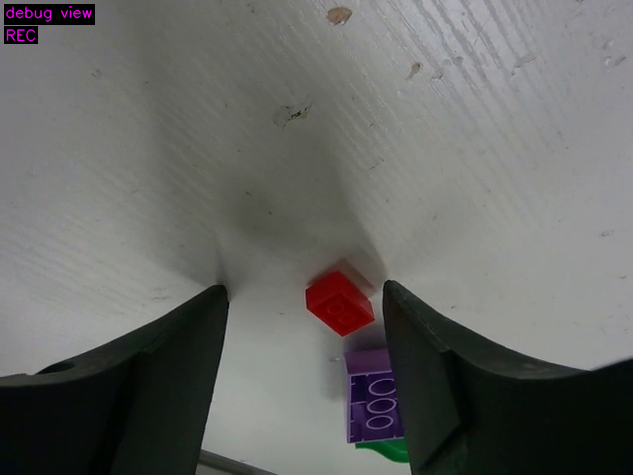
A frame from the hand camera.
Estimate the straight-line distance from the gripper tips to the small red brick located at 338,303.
0.6 inches.
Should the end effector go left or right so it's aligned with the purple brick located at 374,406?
Right.
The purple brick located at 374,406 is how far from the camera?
6.9 inches.
